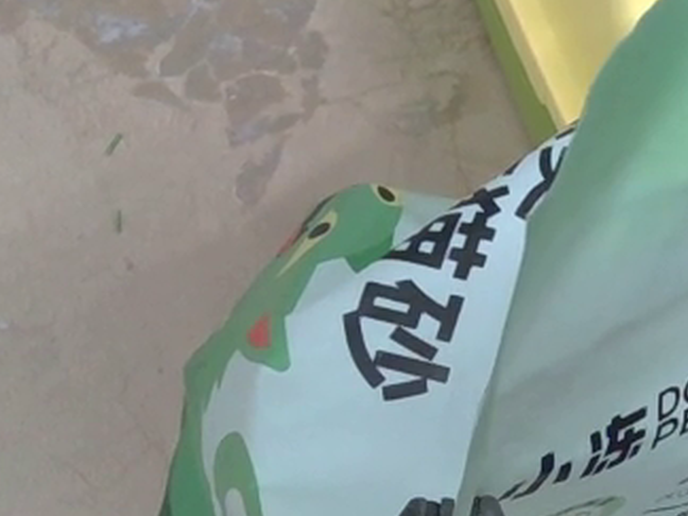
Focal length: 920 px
Pixel <160, 406> lies at roughly 36.9 cm from the camera.
In this image, the depth of pixel <434, 325> is roughly 19.7 cm.
Checking pixel <519, 491> against pixel <591, 241>, the farther from the camera turns out to be pixel <519, 491>.
Seen from the camera, pixel <32, 173> lies at a depth of 39.9 cm.
Of pixel <130, 504> and pixel <406, 300>, the more distant from the viewpoint is pixel <130, 504>.
